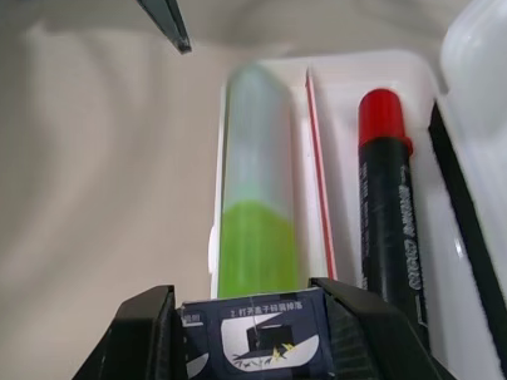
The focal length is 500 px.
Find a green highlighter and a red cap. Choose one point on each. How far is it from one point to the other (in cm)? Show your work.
Green highlighter: pixel (259, 260), depth ≈ 15.2 cm
Red cap: pixel (380, 119), depth ≈ 18.3 cm
Difference across the image ≈ 7.2 cm
Depth difference = 18.3 - 15.2 = 3.1 cm
Distance = sqrt(difference across the image^2 + depth difference^2) = sqrt(7.2^2 + 3.1^2) = 7.8 cm
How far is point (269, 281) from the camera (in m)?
0.149
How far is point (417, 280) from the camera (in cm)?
14.4
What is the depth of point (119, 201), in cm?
20.5
